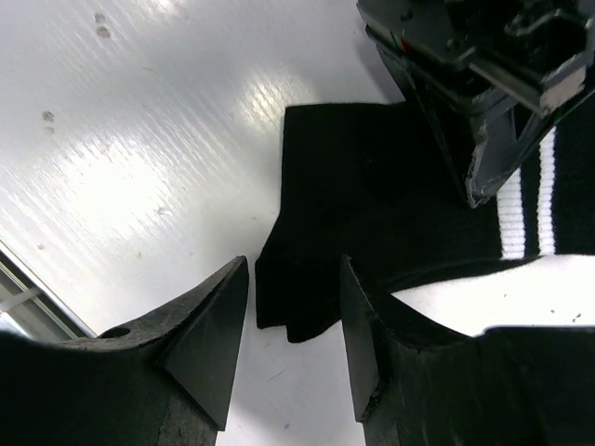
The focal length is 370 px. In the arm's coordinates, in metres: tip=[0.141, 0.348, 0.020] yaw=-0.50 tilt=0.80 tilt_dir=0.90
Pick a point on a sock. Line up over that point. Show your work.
Sock: at (368, 192)
Spot straight below the gripper: (288, 261)
Offset right in the picture ≈ 0.035 m
Offset up in the picture ≈ 0.029 m
Picture right, in the arm's axes = (cos(yaw), sin(yaw)) = (cos(-0.50), sin(-0.50)) = (0.878, -0.479)
Picture up, in the arm's axes = (-sin(yaw), cos(yaw)) = (0.479, 0.878)
Move = offset right × picture right + offset up × picture up = 0.035 × (0.878, -0.479) + 0.029 × (0.479, 0.878) = (0.045, 0.009) m
New position = tip + move = (0.141, 0.348) + (0.045, 0.009) = (0.186, 0.357) m
Length of the move = √(0.045² + 0.009²) = 0.046 m
Lined up to begin with (within 0.02 m)? 0.046 ≥ 0.02, so no
